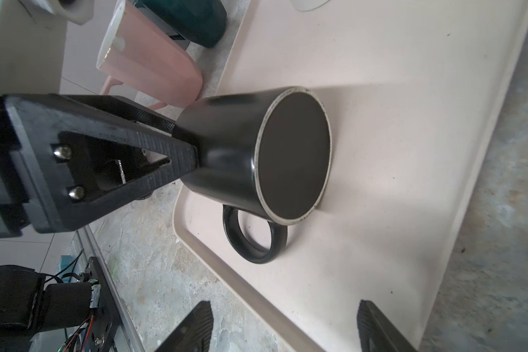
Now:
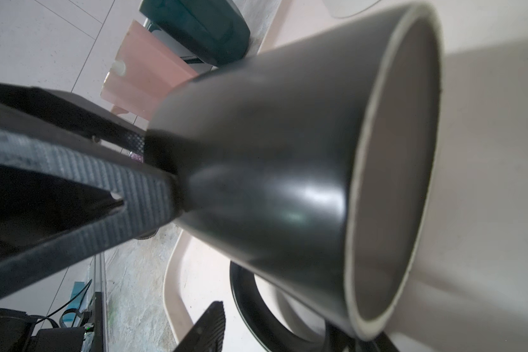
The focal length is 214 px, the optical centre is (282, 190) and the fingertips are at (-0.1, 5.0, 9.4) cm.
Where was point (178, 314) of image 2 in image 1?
[189, 239]
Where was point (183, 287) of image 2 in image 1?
[189, 224]
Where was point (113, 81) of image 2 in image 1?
[113, 55]
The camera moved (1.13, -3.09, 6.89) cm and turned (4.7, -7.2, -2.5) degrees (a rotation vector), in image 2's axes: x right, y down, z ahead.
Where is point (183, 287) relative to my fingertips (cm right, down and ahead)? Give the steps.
Match in image 1: (189, 224)
Lens distortion: small
Corrected for the turn = (189, 224) rotated by (-4.7, 7.2, 2.5) degrees = (217, 237)
Parallax in y = 237 - 287 = -50 px
Pixels from centre = 237 - 190 = 47 px
Depth = (focal length * move down - pixels from centre * move ahead) / parallax = (214 * (-3.09) - 47 * 6.89) / (-50) = (-661.26 - 323.83) / (-50) = -985.09 / (-50) = 19.7 cm
Right of the camera: about -9.1 cm
Down from the camera: about 8.3 cm
Offset = (right, down, depth) - fingertips = (-9.1, 8.3, 19.7) - (-0.1, 5.0, 9.4) = (-9.0, 3.3, 10.3) cm
If I closed now, would that point be between the fingertips? no
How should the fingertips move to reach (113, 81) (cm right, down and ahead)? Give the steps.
Match in image 1: (113, 55)
Lens distortion: small
Corrected for the turn = (113, 55) rotated by (-4.7, 7.2, 2.5) degrees = (164, 82)
Parallax in x = 164 - 113 = 51 px
Pixels from centre = 164 - 282 = -118 px
Depth = (focal length * move right - pixels from centre * move ahead) / parallax = (214 * 1.13 - (-118) * 6.89) / 51 = (241.82 - (-813.02)) / 51 = 1054.84 / 51 = 20.7 cm
Right of the camera: about -16.3 cm
Down from the camera: about -10.0 cm
Offset = (right, down, depth) - fingertips = (-16.3, -10.0, 20.7) - (-0.1, 5.0, 9.4) = (-16.2, -15.0, 11.3) cm
If I closed now, would that point be between the fingertips? no
